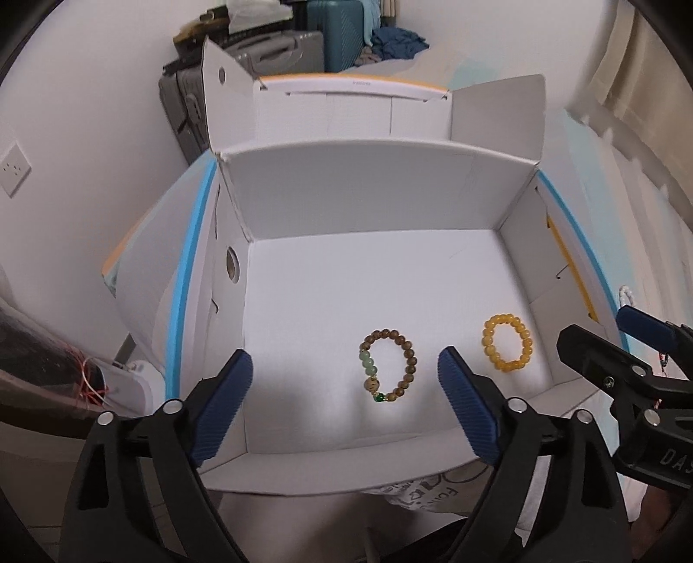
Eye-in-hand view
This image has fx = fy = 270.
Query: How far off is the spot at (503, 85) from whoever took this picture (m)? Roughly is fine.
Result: 0.24 m.
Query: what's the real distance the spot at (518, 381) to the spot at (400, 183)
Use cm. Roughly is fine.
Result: 24 cm.
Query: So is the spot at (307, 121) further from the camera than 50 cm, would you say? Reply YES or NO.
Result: NO.
